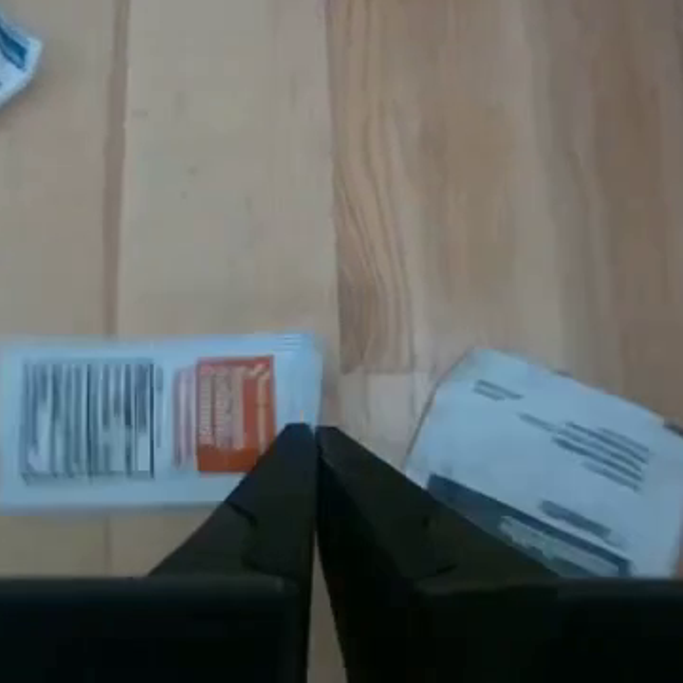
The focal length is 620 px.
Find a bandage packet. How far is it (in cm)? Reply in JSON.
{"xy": [143, 418], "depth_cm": 11.3}
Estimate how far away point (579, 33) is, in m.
0.131
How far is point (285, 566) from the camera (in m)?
0.060
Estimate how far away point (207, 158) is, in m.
0.126
